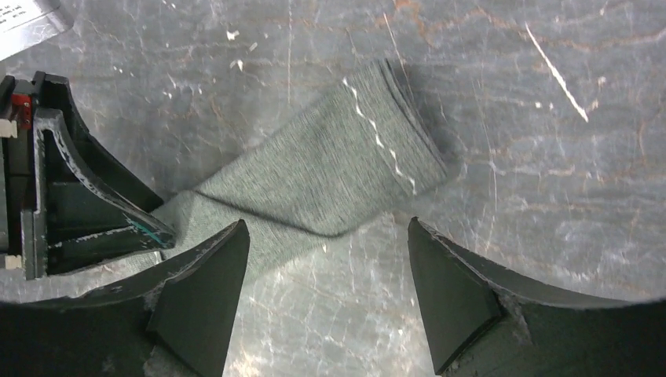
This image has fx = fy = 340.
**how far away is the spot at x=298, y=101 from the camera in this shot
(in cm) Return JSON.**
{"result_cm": 25.5}

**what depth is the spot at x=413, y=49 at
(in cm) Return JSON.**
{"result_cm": 22.8}

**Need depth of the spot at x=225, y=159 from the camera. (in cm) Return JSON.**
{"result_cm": 27.7}

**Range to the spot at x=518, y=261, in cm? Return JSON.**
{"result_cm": 21.3}

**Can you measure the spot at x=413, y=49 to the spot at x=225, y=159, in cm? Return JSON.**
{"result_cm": 16.6}

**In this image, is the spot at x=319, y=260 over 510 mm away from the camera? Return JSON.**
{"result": false}

